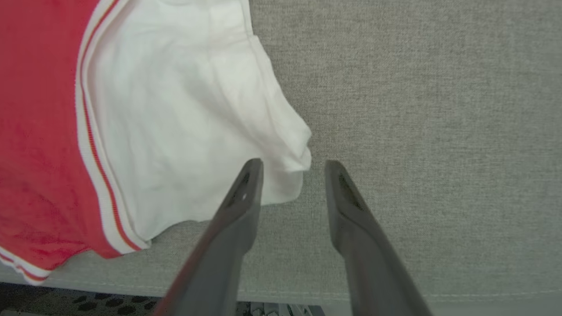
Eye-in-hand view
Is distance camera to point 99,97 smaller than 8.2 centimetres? nope
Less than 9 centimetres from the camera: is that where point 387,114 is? nope
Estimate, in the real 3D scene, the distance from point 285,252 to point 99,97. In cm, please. 12.3 centimetres
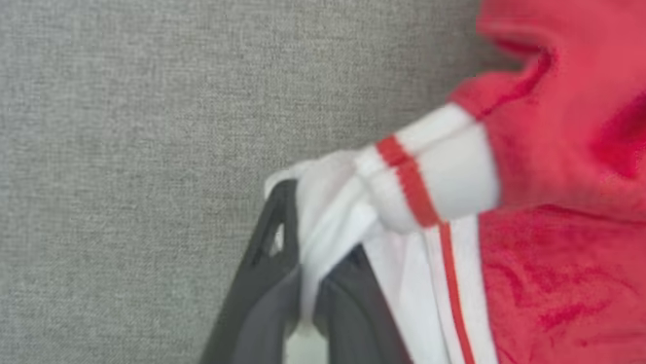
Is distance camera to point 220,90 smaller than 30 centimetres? yep
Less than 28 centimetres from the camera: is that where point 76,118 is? yep
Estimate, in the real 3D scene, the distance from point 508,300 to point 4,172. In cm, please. 18.5 centimetres
